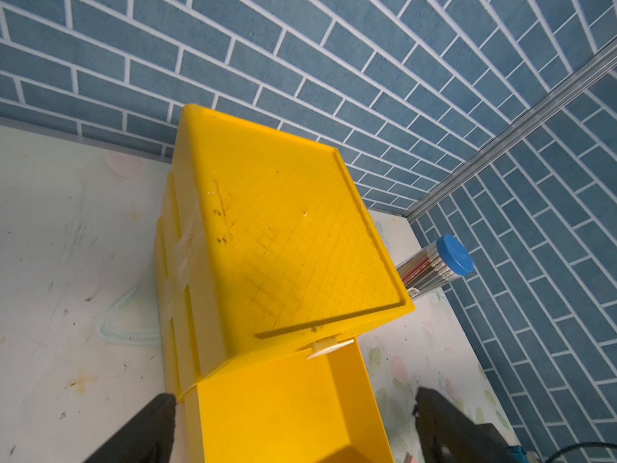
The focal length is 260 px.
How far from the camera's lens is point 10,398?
217 millimetres

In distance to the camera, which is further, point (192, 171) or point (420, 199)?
point (420, 199)

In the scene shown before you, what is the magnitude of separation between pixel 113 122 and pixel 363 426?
567mm

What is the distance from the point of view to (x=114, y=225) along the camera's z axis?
1.160 ft

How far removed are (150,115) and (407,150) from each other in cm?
56.5

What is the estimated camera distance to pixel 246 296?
16.2cm

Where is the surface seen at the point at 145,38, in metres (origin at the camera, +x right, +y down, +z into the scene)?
(-0.219, -0.240, 0.350)

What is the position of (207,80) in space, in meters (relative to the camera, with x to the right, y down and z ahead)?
(-0.160, -0.220, 0.413)

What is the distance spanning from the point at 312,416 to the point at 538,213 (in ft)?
2.299

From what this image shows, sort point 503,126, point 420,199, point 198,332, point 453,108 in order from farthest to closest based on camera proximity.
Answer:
point 420,199, point 503,126, point 453,108, point 198,332

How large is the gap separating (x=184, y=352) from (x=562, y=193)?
2.726 feet

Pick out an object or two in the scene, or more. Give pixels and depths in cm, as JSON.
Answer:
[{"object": "blue cap", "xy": [456, 256], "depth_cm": 42.0}, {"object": "yellow drawer cabinet", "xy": [285, 240], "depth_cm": 20.7}]

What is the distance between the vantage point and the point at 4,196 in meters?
0.300

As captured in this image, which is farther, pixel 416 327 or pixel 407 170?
pixel 407 170

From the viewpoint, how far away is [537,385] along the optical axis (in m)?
0.623

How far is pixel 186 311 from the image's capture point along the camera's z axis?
0.208 meters

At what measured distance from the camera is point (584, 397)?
566mm

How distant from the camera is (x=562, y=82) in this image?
638mm
